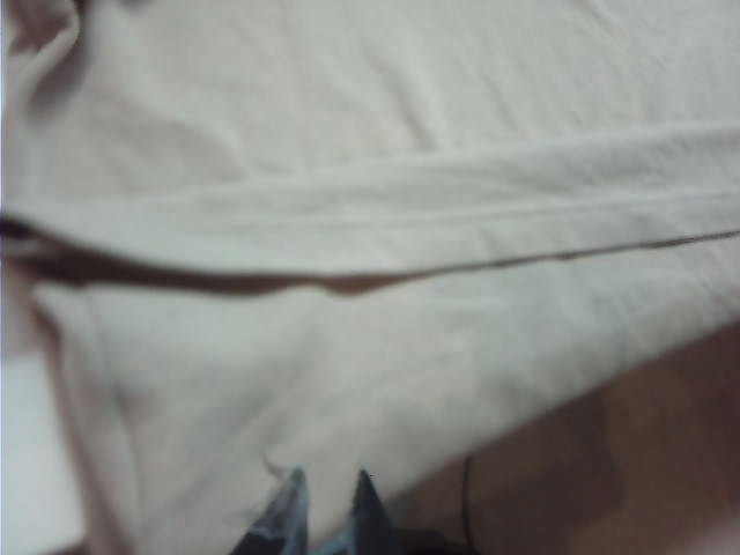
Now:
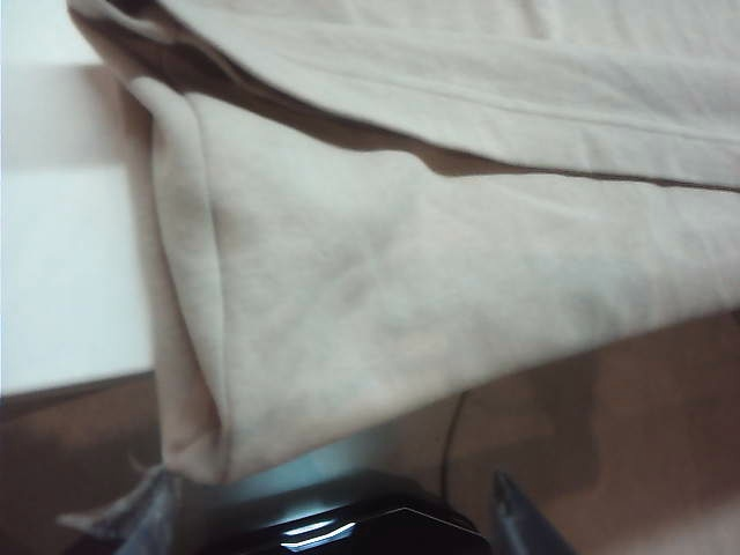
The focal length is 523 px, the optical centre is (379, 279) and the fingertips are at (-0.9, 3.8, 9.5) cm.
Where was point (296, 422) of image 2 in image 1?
out of view
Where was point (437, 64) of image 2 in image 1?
[327, 199]
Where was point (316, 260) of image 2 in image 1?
[225, 412]
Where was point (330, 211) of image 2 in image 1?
[234, 362]
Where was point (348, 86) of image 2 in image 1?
[238, 243]
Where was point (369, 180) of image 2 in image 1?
[272, 323]
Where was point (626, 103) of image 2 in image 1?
[516, 192]
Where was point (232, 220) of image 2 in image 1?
[136, 397]
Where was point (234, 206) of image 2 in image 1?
[136, 384]
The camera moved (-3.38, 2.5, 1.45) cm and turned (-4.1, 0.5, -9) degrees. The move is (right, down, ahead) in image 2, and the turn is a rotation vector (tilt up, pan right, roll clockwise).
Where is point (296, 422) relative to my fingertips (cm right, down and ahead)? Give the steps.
Same point in image 1: out of view, so can't triangulate
Depth ~ 12.9 cm
Right of the camera = (x - centre x) * depth / focal length = (296 - 379) * 12.9 / 523 = -2.0 cm
Down from the camera = (y - centre y) * depth / focal length = (422 - 279) * 12.9 / 523 = 3.5 cm
Offset = (right, down, depth) - fingertips = (-2.0, 3.5, 12.9) - (-0.9, 3.8, 9.5) = (-1.1, -0.3, 3.4) cm
Would closing now pinch that exact spot? no
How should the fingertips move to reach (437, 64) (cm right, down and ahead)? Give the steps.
Same point in image 1: (327, 199)
Lens distortion: small
Without the rotation = (327, 199) rotated by (4.1, -0.5, 9) degrees = (338, 153)
Parallax in x = 338 - 437 = -99 px
Pixels from centre = 338 - 379 = -41 px
Depth = (focal length * move right - pixels from centre * move ahead) / parallax = (523 * (-3.38) - (-41) * 1.45) / (-99) = (-1767.74 - (-59.45)) / (-99) = -1708.29 / (-99) = 17.3 cm
Right of the camera = (x - centre x) * depth / focal length = (437 - 379) * 17.3 / 523 = 1.9 cm
Down from the camera = (y - centre y) * depth / focal length = (64 - 279) * 17.3 / 523 = -7.1 cm
Offset = (right, down, depth) - fingertips = (1.9, -7.1, 17.3) - (-0.9, 3.8, 9.5) = (2.8, -10.9, 7.8) cm
Would closing now pinch that exact spot? no
